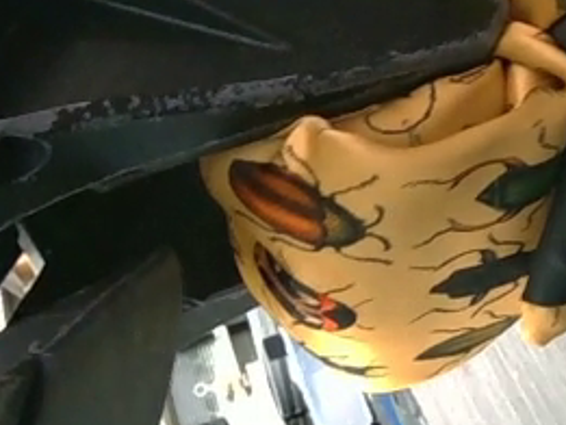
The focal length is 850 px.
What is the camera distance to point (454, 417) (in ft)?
0.976

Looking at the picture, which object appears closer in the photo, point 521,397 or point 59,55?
point 59,55

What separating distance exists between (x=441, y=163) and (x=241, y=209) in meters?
0.035

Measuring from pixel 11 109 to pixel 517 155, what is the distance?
74mm

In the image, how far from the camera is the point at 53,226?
18.0 cm

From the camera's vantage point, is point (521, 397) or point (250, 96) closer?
point (250, 96)

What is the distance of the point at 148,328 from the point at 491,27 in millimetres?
71

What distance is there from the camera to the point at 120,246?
17.7cm

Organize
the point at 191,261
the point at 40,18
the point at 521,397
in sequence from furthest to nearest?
the point at 521,397
the point at 191,261
the point at 40,18

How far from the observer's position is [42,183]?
12.4 cm

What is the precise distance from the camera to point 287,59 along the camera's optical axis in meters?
0.128

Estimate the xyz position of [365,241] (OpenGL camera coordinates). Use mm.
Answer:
(12, -4, -125)

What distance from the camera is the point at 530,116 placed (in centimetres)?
11.6

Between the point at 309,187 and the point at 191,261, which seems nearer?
the point at 309,187

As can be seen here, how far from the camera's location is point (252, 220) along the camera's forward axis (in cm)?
13.4

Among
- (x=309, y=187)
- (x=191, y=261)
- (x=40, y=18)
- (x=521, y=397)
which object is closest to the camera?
(x=309, y=187)

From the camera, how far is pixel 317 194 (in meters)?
0.121

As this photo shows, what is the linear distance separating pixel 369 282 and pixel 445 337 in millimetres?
23

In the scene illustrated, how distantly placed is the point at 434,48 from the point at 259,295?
0.178ft

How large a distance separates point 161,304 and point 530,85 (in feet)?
0.228

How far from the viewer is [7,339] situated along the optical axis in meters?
0.108

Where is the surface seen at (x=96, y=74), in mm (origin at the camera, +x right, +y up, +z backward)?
(-28, 21, -133)

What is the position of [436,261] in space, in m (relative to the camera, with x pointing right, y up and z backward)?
(0.024, -0.007, -0.129)
